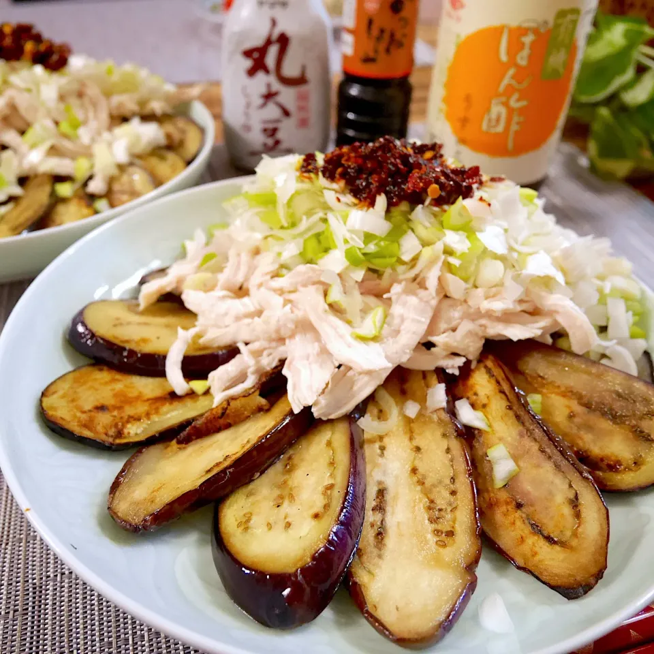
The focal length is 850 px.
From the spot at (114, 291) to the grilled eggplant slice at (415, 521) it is 16.5 cm.
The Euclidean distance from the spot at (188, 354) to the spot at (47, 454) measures 6.2 cm.
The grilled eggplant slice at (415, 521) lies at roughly 26.7 cm from the camera.
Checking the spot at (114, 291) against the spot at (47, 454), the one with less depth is the spot at (47, 454).
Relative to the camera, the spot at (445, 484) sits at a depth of 27.5 cm.
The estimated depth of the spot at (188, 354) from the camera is 31.5 cm.
